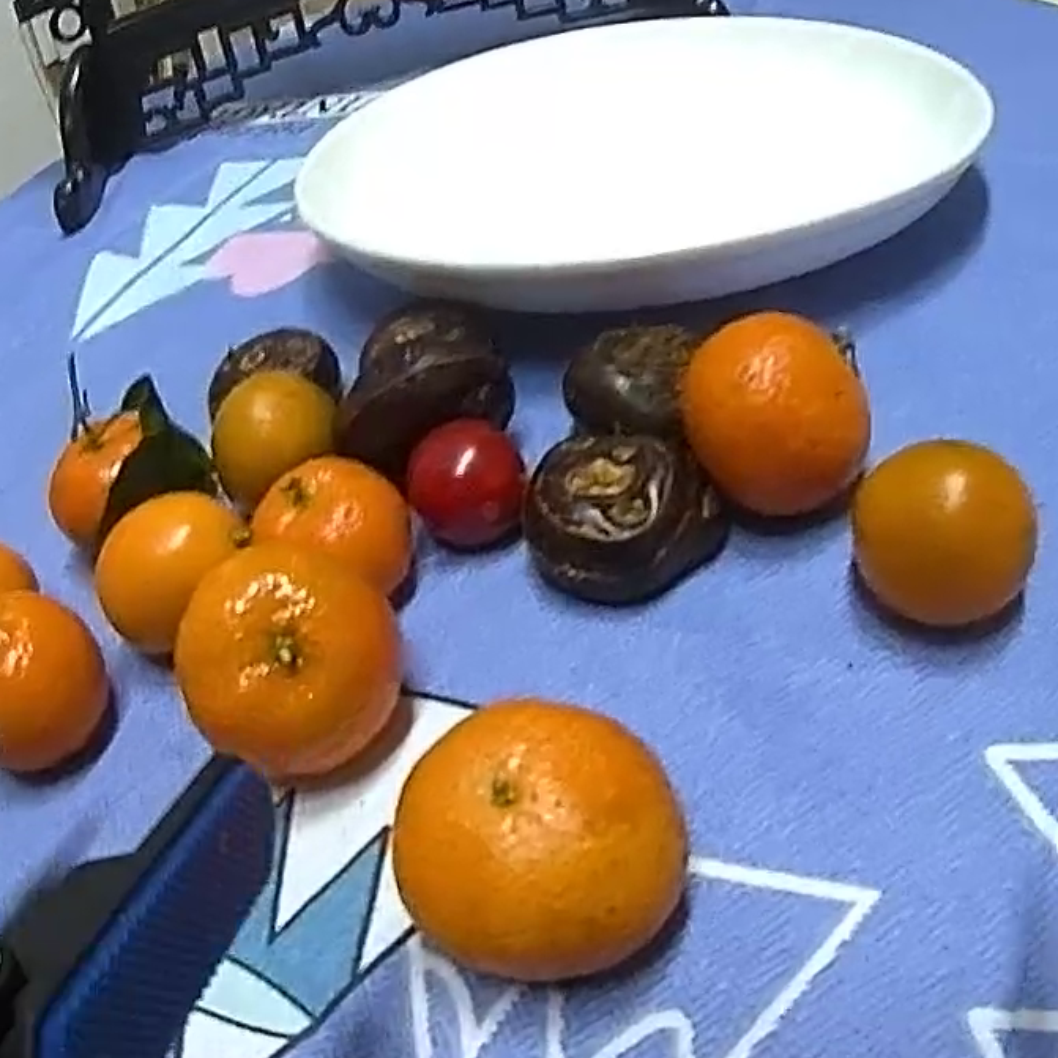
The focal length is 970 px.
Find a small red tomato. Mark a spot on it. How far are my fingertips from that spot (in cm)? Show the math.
Where the fingertips would meet: at (674, 749), depth ≈ 12.9 cm
Small red tomato: at (469, 473), depth ≈ 21.5 cm
Ahead = object depth - fingertip depth = 21.5 - 12.9 = 8.6 cm
Right of the fingertips ≈ -4.6 cm
Down from the fingertips ≈ -3.8 cm
Total distance = √(ahead² + right² + down²) = √(8.6² + (-4.6)² + (-3.8)²) = 10.5 cm
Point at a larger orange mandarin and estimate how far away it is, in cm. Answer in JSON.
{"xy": [284, 645], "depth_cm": 16.5}
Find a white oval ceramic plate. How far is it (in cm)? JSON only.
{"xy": [617, 167], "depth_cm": 36.5}
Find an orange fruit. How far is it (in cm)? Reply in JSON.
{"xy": [538, 830], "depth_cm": 13.0}
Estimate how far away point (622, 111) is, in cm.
41.1
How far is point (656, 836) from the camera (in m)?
0.136
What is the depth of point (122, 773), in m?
0.184
